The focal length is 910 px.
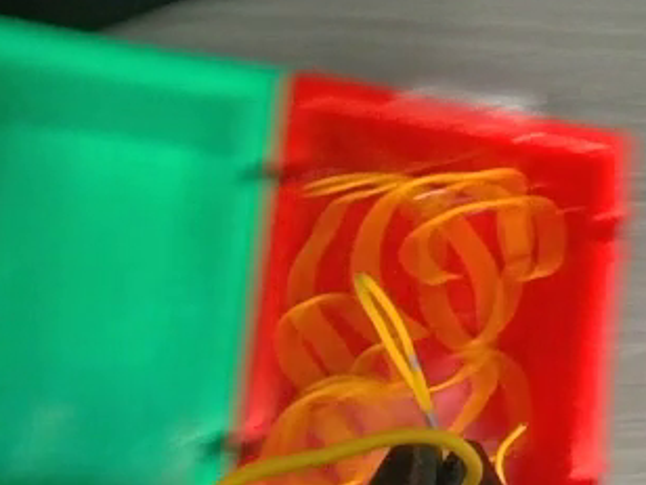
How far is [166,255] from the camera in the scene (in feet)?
1.223

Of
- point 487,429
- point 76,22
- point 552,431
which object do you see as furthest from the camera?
point 76,22

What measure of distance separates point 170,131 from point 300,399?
112mm

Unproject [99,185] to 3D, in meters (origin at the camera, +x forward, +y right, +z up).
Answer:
(0.377, -0.086, 0.021)

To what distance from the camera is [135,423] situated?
1.185 ft

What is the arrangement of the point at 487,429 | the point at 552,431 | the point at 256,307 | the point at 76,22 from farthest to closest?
the point at 76,22 → the point at 487,429 → the point at 552,431 → the point at 256,307

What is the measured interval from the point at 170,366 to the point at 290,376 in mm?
48

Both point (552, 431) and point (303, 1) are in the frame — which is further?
point (303, 1)

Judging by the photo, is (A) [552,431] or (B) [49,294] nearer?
(A) [552,431]

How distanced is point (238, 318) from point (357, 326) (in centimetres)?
8.0

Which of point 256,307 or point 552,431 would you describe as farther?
point 552,431

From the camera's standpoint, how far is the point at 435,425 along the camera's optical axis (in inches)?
13.65

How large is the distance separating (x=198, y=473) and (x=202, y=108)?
13.8 centimetres

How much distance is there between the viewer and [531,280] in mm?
356

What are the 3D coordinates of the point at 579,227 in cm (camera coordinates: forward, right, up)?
(31.9, 9.2, 0.5)

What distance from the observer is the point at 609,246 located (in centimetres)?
30.3

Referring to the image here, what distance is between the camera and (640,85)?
393 mm

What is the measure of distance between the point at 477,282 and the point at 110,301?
0.475ft

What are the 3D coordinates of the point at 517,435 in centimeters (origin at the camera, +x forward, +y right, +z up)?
(34.1, 7.6, -7.5)

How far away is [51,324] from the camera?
36.7cm

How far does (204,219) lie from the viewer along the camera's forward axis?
376mm

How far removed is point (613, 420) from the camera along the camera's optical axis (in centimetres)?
36.7

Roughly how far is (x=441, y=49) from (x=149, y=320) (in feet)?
0.540
